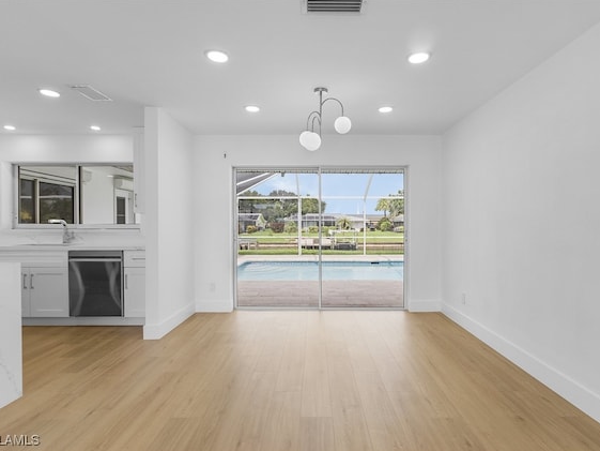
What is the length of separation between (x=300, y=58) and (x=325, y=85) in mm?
511

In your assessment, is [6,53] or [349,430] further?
[6,53]

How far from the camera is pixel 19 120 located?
13.2ft

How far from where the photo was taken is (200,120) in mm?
3942

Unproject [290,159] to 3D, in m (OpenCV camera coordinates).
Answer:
(-0.13, -0.94, 4.55)

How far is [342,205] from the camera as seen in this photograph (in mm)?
6288

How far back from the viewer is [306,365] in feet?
9.10

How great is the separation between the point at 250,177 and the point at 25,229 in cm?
325

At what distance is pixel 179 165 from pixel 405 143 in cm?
307

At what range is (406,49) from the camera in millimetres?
2275

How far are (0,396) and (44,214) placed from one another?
130 inches

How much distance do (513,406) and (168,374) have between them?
255 centimetres

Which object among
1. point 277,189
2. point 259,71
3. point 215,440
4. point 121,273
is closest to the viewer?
point 215,440

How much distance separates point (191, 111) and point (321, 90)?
158cm

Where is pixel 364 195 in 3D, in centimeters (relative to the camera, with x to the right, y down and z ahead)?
(131, -61, 650)

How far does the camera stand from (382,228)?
655 cm

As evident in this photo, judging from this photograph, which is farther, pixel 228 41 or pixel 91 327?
pixel 91 327

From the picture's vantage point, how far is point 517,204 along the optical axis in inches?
110

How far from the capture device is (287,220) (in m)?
5.61

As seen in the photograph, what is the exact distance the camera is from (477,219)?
3.46m

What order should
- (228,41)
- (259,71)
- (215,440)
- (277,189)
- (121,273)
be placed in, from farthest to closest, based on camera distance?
(277,189) → (121,273) → (259,71) → (228,41) → (215,440)

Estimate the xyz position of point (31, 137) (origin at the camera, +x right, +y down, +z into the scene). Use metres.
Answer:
(-3.79, -1.24, 4.65)
